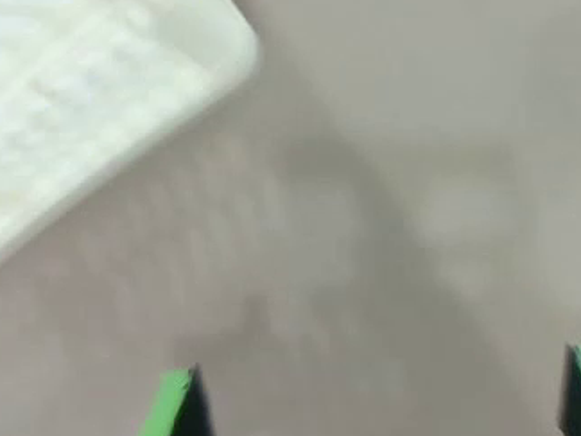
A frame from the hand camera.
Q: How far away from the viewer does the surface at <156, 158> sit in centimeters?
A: roughly 24.3 cm
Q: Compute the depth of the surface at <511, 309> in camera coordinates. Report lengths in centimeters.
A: roughly 22.2 cm
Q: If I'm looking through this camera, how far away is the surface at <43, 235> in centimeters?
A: roughly 25.1 cm
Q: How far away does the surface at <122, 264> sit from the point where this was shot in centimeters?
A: roughly 24.6 cm
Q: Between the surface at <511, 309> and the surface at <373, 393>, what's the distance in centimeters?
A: roughly 5.9 cm
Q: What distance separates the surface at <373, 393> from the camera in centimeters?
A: roughly 23.0 cm
